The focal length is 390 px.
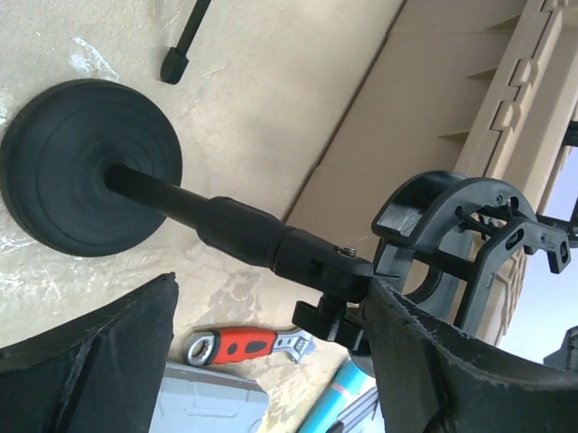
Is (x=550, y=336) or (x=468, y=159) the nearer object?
(x=468, y=159)

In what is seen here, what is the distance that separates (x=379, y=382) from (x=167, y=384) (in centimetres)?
21.7

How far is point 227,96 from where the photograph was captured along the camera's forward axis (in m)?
0.312

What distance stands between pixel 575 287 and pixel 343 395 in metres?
0.472

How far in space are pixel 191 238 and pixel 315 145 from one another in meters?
0.180

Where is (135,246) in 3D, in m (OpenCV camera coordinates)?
(-0.112, 0.022, 0.283)

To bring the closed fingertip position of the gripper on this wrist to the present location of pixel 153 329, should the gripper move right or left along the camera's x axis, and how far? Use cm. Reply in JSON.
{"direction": "left", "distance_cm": 3.4}

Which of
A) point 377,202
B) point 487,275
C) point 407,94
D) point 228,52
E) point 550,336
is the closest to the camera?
point 487,275

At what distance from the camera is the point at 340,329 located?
0.149m

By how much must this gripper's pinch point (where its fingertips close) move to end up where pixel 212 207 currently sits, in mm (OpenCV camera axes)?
(-28, -30, 32)

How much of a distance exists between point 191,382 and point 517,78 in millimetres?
379

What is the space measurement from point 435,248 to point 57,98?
20.7 cm

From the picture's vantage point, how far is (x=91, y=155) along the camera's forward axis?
23.0 centimetres

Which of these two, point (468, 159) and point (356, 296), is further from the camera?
point (468, 159)

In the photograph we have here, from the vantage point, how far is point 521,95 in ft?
1.079

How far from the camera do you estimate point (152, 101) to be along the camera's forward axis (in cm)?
25.5

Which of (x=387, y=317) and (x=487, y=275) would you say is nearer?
(x=387, y=317)

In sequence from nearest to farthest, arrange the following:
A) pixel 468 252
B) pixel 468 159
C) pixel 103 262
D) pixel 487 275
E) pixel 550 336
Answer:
pixel 487 275, pixel 468 252, pixel 103 262, pixel 468 159, pixel 550 336

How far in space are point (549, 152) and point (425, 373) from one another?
32.3cm

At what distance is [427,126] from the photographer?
381 millimetres

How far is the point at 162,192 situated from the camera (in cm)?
20.7

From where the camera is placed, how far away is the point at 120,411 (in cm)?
9.5

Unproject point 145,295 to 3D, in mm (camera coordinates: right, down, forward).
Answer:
(-42, 23, 114)

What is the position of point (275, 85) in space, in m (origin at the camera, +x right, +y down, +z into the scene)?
(-0.013, -0.119, 0.352)

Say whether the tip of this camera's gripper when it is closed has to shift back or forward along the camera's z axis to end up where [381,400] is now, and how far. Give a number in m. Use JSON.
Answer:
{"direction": "back", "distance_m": 0.034}

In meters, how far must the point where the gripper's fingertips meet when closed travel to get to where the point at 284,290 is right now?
0.318

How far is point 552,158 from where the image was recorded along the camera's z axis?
32.5 centimetres
